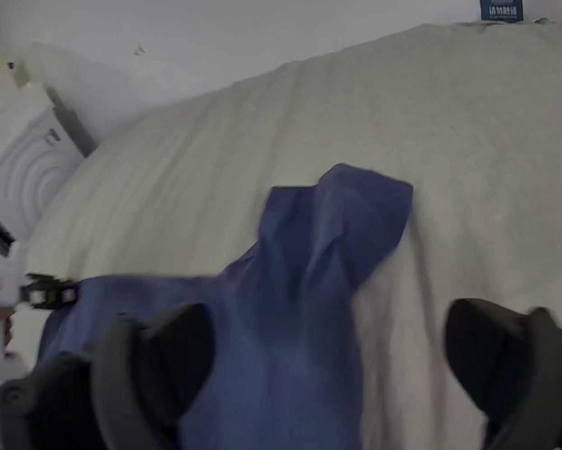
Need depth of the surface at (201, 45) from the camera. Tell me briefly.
I'd estimate 71.8 cm.
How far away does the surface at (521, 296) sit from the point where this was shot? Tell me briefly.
Maybe 12.1 cm.
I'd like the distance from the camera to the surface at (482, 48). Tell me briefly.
31.8 cm or so.
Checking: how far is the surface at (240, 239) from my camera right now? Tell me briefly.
Roughly 27.1 cm.
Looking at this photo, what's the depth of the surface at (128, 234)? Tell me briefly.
37.3 cm, roughly.
